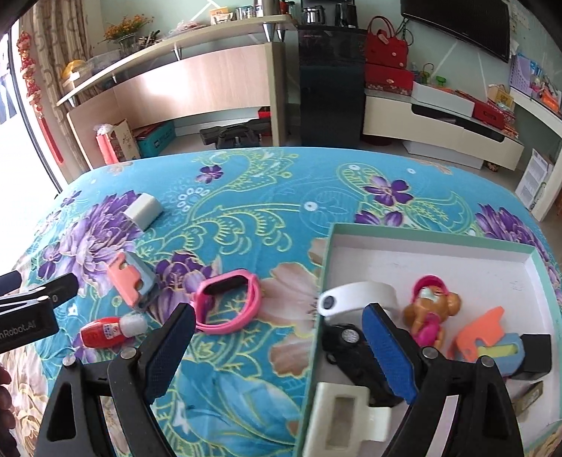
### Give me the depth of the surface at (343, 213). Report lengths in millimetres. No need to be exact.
Somewhere near 248 millimeters.

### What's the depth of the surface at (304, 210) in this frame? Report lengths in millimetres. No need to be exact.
Close to 255 millimeters.

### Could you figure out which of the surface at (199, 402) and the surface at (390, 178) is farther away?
The surface at (390, 178) lies farther out.

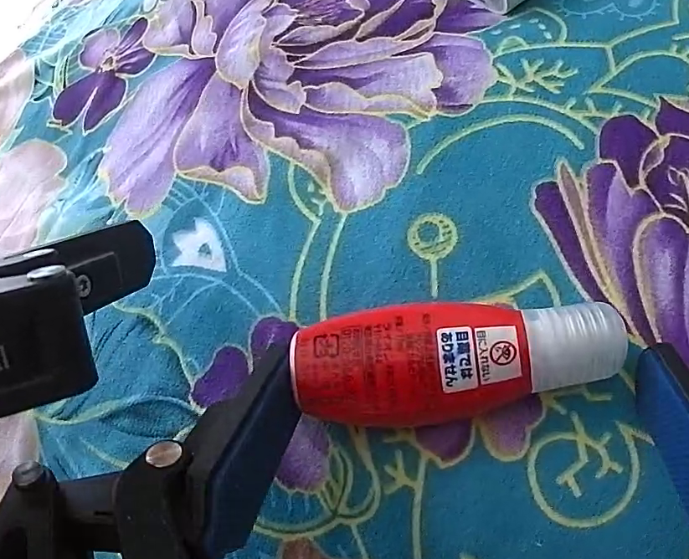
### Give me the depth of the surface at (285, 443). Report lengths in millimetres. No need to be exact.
Somewhere near 107 millimeters.

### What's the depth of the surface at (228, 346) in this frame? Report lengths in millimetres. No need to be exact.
Close to 143 millimeters.

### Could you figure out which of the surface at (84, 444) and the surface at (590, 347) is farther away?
The surface at (84, 444) lies farther out.

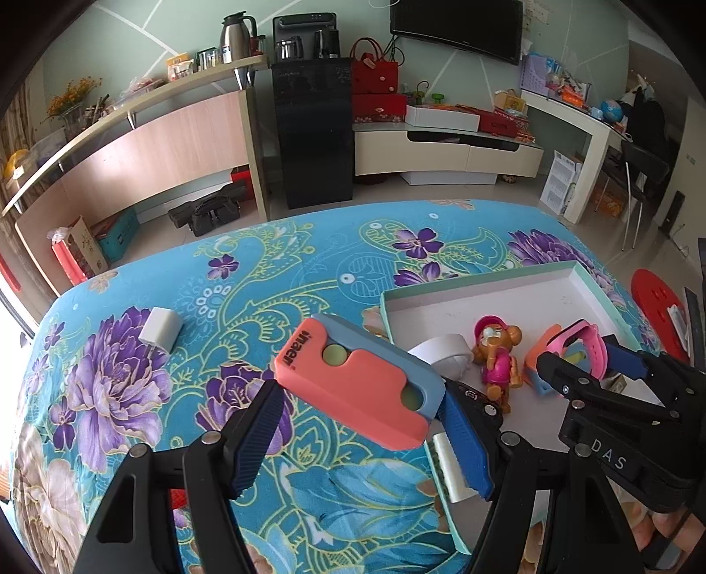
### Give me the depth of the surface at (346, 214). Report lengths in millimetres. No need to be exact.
Somewhere near 371 millimeters.

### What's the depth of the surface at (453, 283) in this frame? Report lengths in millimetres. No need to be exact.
Close to 260 millimeters.

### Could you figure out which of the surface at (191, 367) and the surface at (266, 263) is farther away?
The surface at (266, 263) lies farther out.

